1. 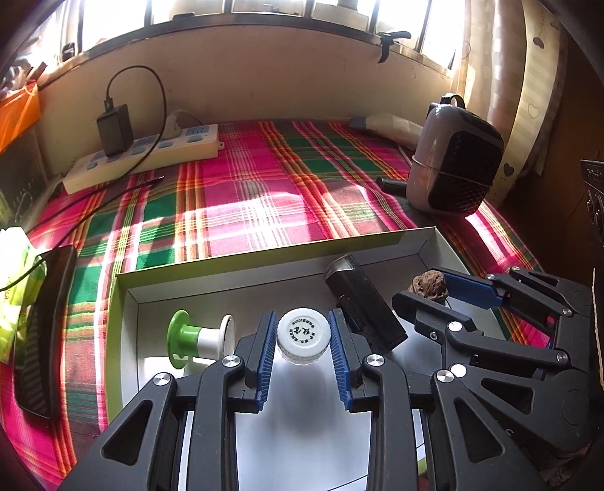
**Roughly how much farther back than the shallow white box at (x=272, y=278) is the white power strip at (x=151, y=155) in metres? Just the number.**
0.078

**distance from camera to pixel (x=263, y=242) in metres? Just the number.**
0.183

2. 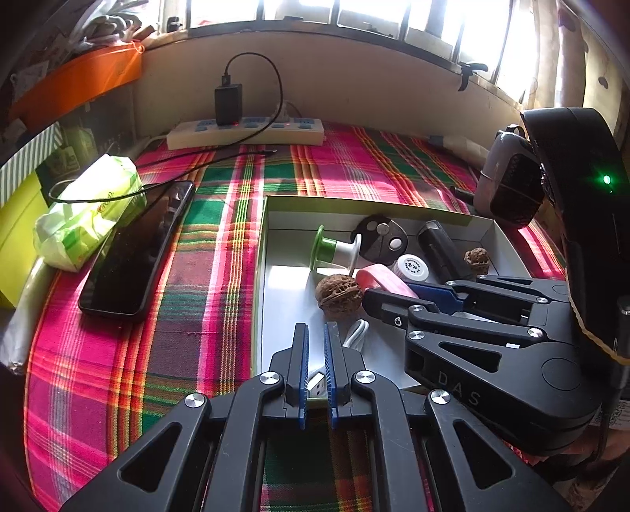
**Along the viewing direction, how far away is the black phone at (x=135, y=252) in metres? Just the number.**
0.163

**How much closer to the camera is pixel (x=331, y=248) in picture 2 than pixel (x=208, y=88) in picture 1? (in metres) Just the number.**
0.131

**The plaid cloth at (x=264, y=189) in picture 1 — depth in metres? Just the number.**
0.229

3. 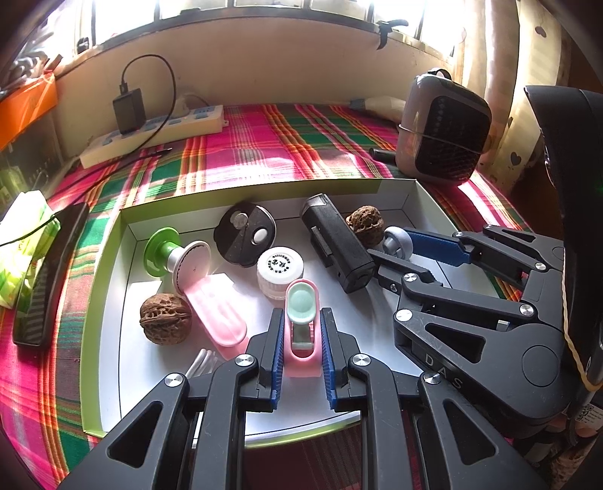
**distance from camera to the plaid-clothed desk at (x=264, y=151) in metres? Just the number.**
0.246

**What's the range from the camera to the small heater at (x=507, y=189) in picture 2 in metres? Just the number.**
0.226

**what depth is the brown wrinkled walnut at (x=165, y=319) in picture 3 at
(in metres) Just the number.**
0.097

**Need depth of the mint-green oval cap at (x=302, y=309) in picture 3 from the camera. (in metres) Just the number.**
0.109

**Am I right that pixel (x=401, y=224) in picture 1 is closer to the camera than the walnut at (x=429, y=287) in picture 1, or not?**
No.

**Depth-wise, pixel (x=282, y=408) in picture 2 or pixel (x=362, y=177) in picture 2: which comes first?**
pixel (x=282, y=408) in picture 2

